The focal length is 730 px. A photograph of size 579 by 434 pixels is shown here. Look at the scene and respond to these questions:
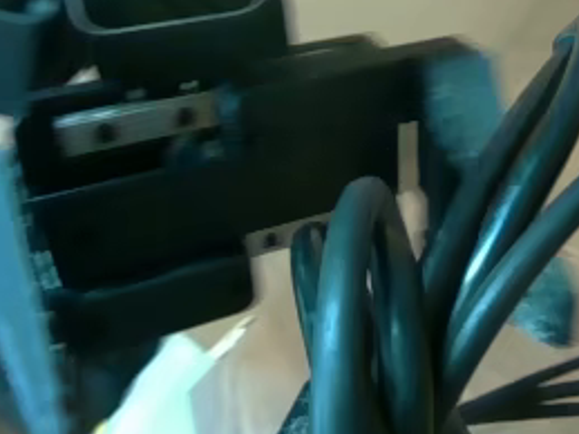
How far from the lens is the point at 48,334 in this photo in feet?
0.457

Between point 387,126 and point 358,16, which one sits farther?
point 358,16

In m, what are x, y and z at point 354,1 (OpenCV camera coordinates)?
(0.088, -0.292, 0.963)

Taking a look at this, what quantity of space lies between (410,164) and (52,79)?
12.4 cm

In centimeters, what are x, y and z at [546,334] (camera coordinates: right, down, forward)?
(5.6, 2.6, 15.4)

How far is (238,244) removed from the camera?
0.208m

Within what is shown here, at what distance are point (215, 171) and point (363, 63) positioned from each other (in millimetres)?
48

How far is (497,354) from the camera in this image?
585mm

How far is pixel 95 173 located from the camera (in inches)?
7.64

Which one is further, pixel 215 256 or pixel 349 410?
pixel 215 256

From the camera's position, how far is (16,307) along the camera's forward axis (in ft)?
0.461

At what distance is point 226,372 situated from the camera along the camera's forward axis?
0.960m

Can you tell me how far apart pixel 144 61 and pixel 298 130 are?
0.137 ft

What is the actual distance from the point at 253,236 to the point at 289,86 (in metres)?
0.047

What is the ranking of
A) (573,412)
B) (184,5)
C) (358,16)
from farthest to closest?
(358,16), (573,412), (184,5)

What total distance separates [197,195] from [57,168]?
35 millimetres

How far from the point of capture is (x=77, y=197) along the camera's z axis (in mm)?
193

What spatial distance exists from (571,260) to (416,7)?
514mm

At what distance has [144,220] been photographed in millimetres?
199

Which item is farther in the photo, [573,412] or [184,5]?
[573,412]

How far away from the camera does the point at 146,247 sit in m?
0.202

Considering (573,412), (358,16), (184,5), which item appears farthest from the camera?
(358,16)

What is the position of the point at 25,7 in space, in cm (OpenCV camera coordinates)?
(-8.6, -6.9, 24.9)
